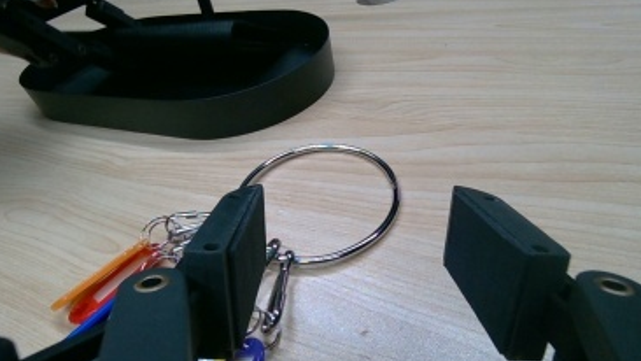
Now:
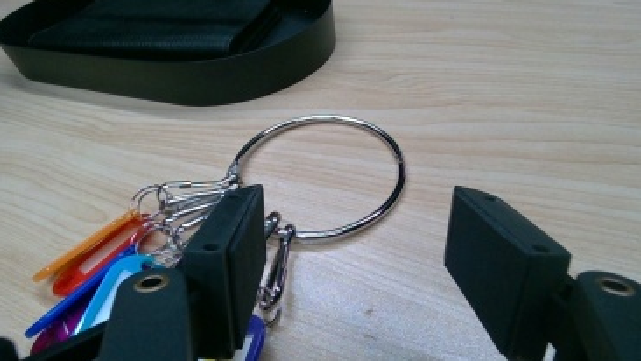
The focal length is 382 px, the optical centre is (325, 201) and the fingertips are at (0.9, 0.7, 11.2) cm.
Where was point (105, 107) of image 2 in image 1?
[120, 143]
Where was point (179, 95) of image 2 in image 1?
[188, 129]
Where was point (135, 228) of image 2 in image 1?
[145, 258]
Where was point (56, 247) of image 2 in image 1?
[73, 278]
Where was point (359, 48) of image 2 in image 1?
[357, 78]
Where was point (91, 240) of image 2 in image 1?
[105, 270]
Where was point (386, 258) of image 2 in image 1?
[380, 280]
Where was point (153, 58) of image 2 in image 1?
[164, 96]
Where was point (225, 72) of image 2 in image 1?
[231, 106]
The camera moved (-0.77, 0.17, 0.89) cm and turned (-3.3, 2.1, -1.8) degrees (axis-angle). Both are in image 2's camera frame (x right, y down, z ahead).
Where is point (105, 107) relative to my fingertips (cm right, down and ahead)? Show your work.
Same point in image 1: (120, 143)
Lens distortion: small
Corrected for the turn = (120, 143) rotated by (3.3, -2.1, 1.8) degrees = (102, 112)
Parallax in y = 112 − 107 = 5 px, too small to triangulate
Depth by eye ≈ 25.9 cm
Right of the camera = (x − centre x) × depth / focal length = (105 − 325) × 25.9 / 382 = -14.9 cm
Down from the camera = (y − centre y) × depth / focal length = (107 − 201) × 25.9 / 382 = -6.4 cm
Offset = (right, down, depth) − fingertips = (-14.9, -6.4, 25.9) − (0.9, 0.7, 11.2) = (-15.8, -7.1, 14.7) cm
Is that point where the fingertips would close? no
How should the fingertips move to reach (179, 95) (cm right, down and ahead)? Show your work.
Same point in image 1: (188, 129)
Lens distortion: small
Corrected for the turn = (188, 129) rotated by (3.3, -2.1, 1.8) degrees = (173, 100)
Parallax in x = 173 − 179 = -6 px, too small to triangulate
Depth by eye ≈ 24.4 cm
Right of the camera = (x − centre x) × depth / focal length = (179 − 325) × 24.4 / 382 = -9.3 cm
Down from the camera = (y − centre y) × depth / focal length = (95 − 201) × 24.4 / 382 = -6.8 cm
Offset = (right, down, depth) − fingertips = (-9.3, -6.8, 24.4) − (0.9, 0.7, 11.2) = (-10.2, -7.5, 13.2) cm
Is that point where the fingertips would close? no
